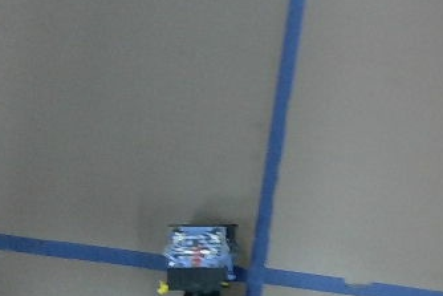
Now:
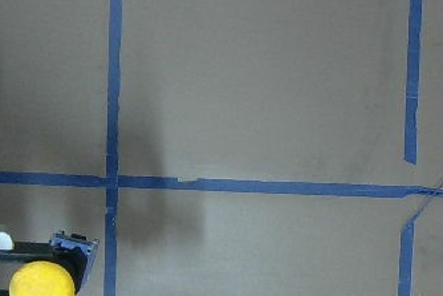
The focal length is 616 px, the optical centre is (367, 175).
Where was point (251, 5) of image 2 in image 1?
out of view
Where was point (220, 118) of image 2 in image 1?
[412, 204]
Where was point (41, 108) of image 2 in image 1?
[177, 166]
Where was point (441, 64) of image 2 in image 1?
out of view
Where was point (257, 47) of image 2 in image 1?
out of view
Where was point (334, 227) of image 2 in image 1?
out of view
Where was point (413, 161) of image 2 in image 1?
out of view
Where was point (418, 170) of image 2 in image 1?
out of view
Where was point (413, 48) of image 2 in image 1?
out of view
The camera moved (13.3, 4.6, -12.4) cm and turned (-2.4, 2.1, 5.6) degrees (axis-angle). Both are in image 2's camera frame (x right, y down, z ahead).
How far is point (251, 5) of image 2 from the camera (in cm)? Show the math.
Match in image 1: out of view, so can't triangulate
Depth by eye ≈ 49.2 cm
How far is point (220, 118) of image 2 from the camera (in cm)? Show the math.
Match in image 1: (412, 204)
Lens distortion: small
With the camera's turn undone = (412, 204) rotated by (2.4, -2.1, -5.6) degrees = (391, 175)
Shift in x = 391 − 220 = 171 px
Pixels from centre = 391 − 367 = 24 px
Depth = (focal length × move right − pixels from centre × move ahead) / shift = (616 × 13.3 − 24 × (-12.4)) / 171 = (8192.8 − (-297.6)) / 171 = 8490.4 / 171 = 49.7 cm
